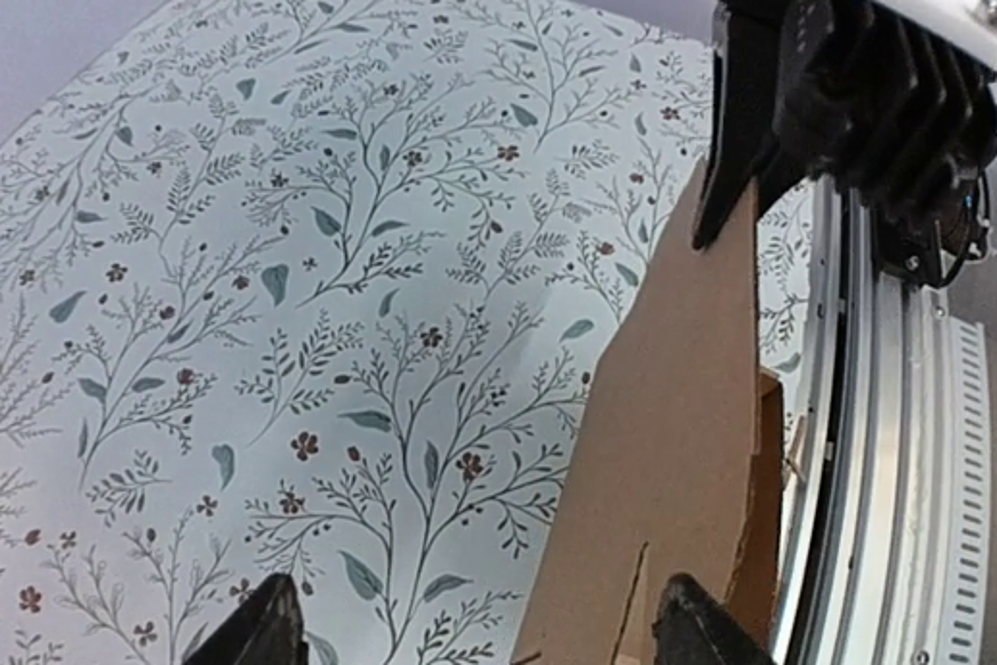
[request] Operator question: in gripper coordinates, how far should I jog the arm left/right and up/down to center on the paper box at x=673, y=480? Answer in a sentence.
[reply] Shift 5.0 centimeters to the right and 2.9 centimeters down.
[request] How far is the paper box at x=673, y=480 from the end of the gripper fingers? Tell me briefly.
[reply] Estimated at 8.3 centimeters.
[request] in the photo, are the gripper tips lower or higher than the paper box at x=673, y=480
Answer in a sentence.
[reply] The gripper tips are lower in the photo.
